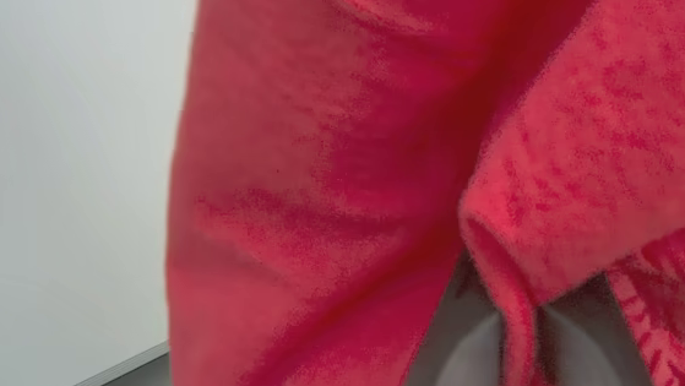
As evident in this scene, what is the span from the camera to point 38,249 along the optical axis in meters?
0.592

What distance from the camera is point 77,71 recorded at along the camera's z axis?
53.3 cm

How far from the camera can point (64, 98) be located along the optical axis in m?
0.538

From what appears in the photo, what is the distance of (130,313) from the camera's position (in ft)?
2.269

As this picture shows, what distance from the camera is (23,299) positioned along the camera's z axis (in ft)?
1.995

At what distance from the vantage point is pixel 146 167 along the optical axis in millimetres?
616

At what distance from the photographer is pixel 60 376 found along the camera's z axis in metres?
0.678

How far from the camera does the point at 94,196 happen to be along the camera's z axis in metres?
0.600

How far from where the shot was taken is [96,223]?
0.613 meters
